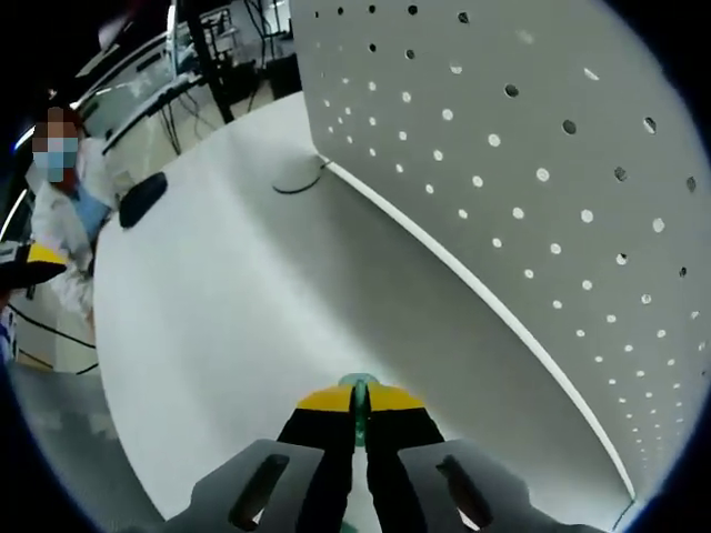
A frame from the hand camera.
The actual distance between the surface at (489, 118) and the surface at (397, 101) is close to 54 mm.
In the comparison between the surface at (397, 101) and the surface at (321, 369), the closer to the camera is the surface at (397, 101).
Along the camera's viewing axis, the surface at (489, 118) is 72 mm out.
